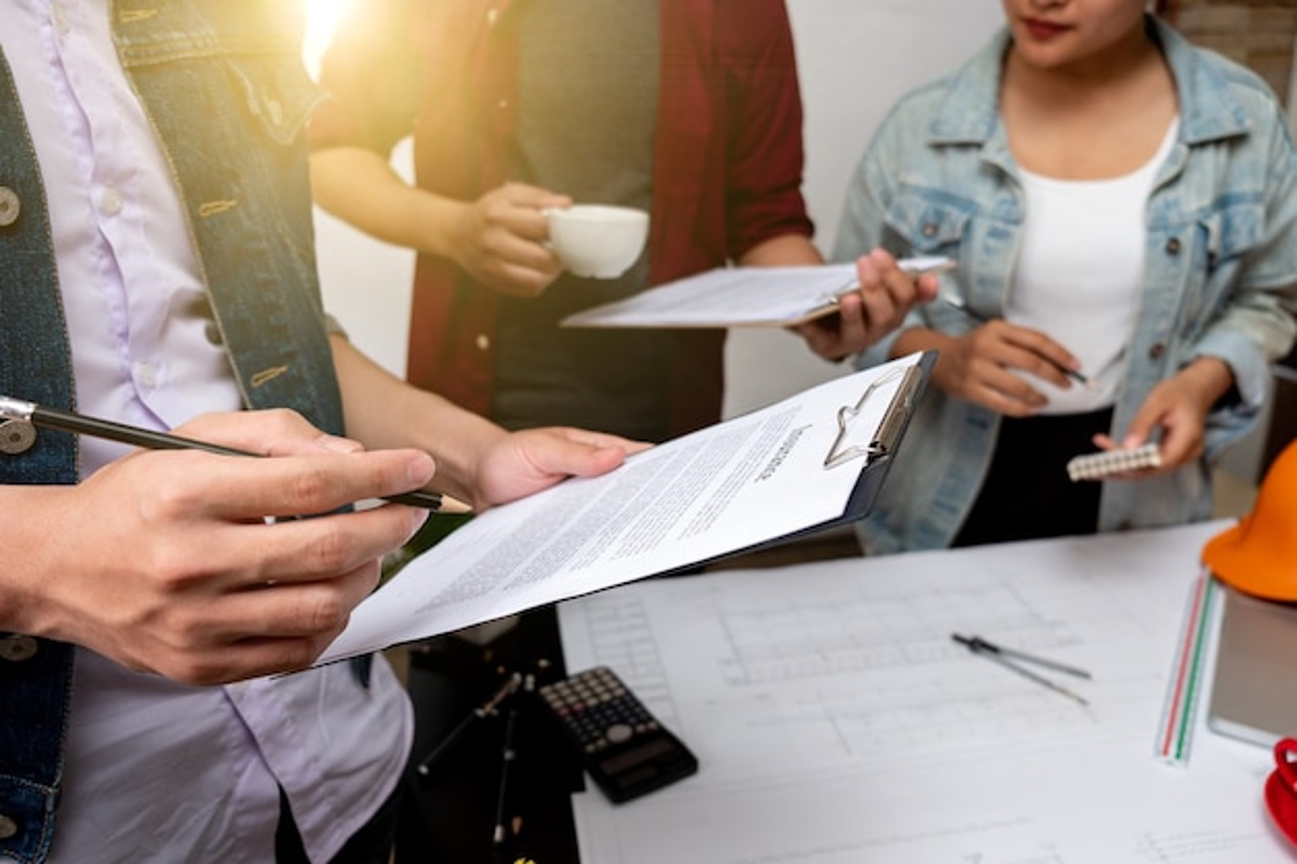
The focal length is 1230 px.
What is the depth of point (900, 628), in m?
0.959
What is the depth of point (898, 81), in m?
1.158
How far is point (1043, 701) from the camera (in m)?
0.869
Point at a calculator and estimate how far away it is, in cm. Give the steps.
Location: (616, 734)
Edge pixels: (554, 682), (672, 782)
Span in pixels = √((672 − 554)² + (782 − 682)²) = 155 px
True span ≈ 10.2 cm
Depth = focal length × true span ÷ span in pixels = 1230 × 10.2 ÷ 155 = 80.9 cm
